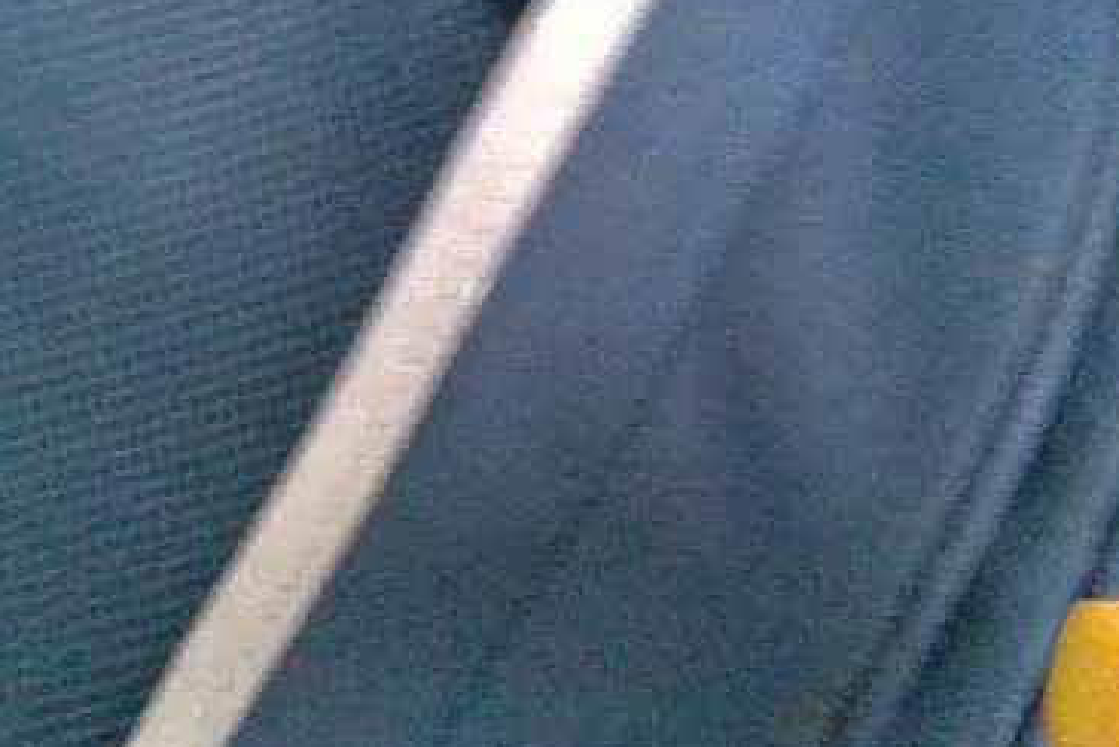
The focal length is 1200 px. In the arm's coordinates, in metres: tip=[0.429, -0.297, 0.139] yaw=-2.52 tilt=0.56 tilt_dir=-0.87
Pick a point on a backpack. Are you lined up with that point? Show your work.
Backpack: at (946, 288)
Going straight down, the gripper lands at: (521, 584)
Offset right in the image ≈ 0.045 m
Offset up in the image ≈ 0.030 m
Image right, in the arm's axes = (cos(yaw), sin(yaw)) = (cos(-2.52), sin(-2.52)) = (-0.813, -0.582)
Image up, in the arm's axes = (-sin(yaw), cos(yaw)) = (0.582, -0.813)
Move = offset right · image right + offset up · image up = 0.045 · (-0.813, -0.582) + 0.030 · (0.582, -0.813) = (-0.019, -0.051) m
Target = tip + move = (0.429, -0.297) + (-0.019, -0.051) = (0.410, -0.348) m
Distance to move = √((-0.019)² + (-0.051)²) = 0.054 m
Lined up (within 0.02 m)? 0.054 ≥ 0.02, so no
